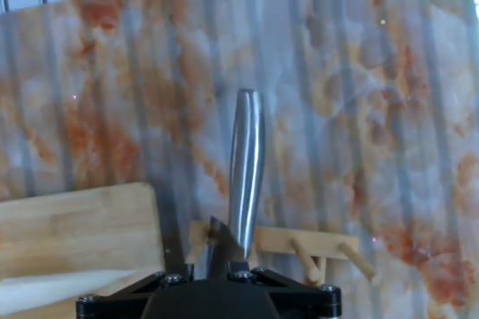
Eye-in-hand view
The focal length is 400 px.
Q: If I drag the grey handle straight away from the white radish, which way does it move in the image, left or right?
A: Right.
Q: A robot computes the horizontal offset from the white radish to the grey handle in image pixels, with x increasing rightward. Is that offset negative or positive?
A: Positive.
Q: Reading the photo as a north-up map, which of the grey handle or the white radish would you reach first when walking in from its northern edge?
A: The grey handle.
